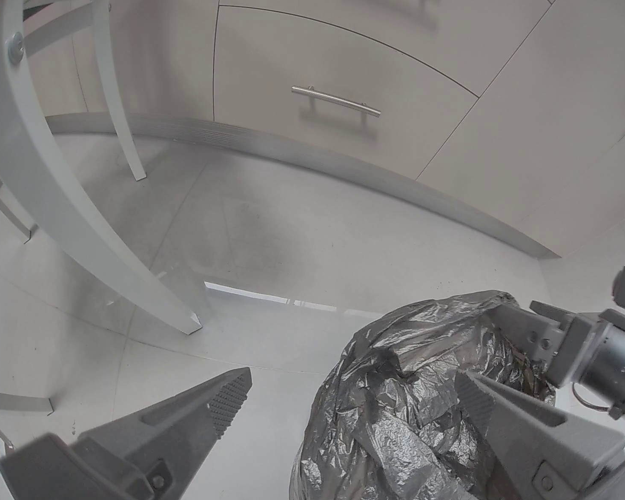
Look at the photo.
Depth to point (290,226), please. Measure in inches. -> Approximately 17.9 inches.
What depth would a depth sensor at the camera report for point (537,149) in inches? -> Approximately 11.6 inches.
Can you tell me whether point (434,234) or point (234,304) is closer to the camera? -> Point (234,304).
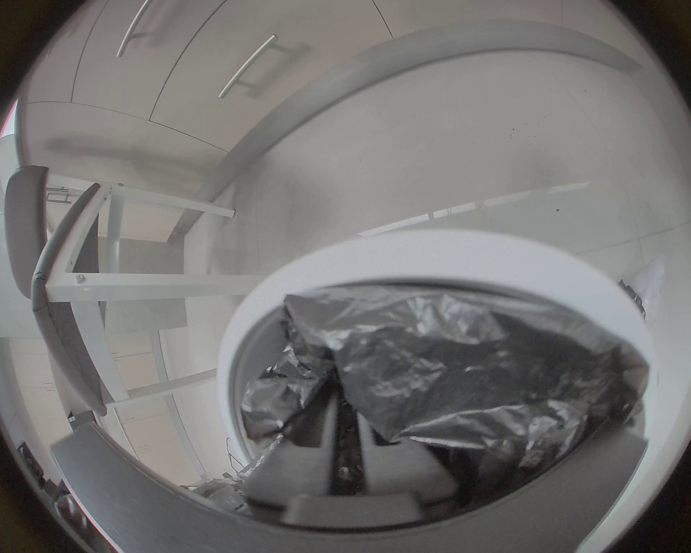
Depth to point (276,140), please. Measure in inches. -> Approximately 17.9 inches.
What depth would a depth sensor at the camera report for point (211,412) in inches? -> Approximately 27.8 inches.
Can you tell me whether point (217,174) or point (432,134) is closer to the camera? -> Point (432,134).
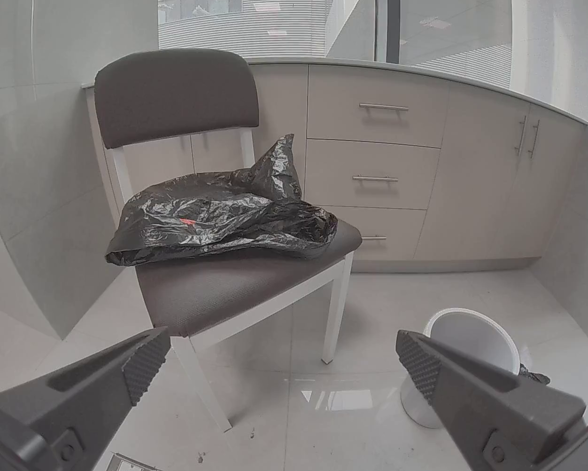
Depth to point (410,91), please. Measure in inches. -> Approximately 24.2 inches.
What depth would a depth sensor at the camera report for point (295,335) in inches? -> Approximately 29.8 inches.
Can you tell me whether point (112,284) or point (233,110) is closer to the camera? -> Point (233,110).
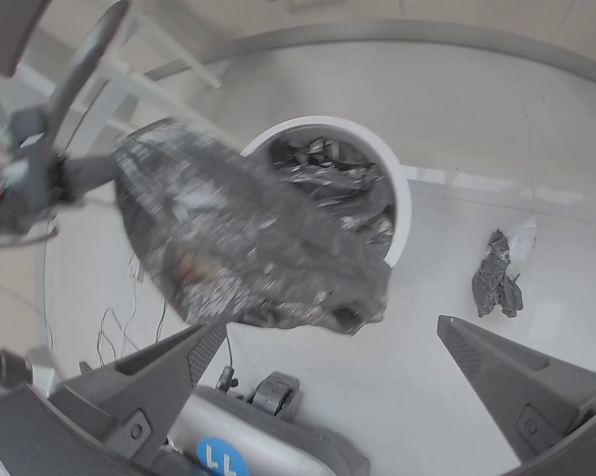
Depth to point (220,56), please. Measure in inches. -> Approximately 26.4 inches.
What depth would a depth sensor at the camera report for point (399,239) in inches? -> Approximately 8.0 inches.
Can you tell me whether point (200,43) or point (490,95) is closer to the camera? -> Point (490,95).
